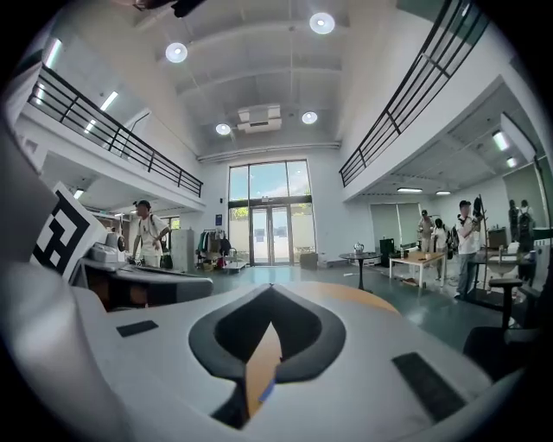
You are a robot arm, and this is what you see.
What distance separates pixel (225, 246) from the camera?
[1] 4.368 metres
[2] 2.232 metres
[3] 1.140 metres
[1]
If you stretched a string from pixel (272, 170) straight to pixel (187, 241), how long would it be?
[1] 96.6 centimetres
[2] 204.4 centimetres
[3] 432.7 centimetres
[3]
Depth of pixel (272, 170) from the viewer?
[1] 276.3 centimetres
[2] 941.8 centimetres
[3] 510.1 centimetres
[3]
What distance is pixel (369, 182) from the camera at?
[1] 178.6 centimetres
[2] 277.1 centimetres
[2]
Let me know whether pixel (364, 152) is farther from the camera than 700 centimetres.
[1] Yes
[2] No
[2]
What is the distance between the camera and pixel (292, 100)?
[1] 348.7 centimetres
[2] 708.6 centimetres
[1]
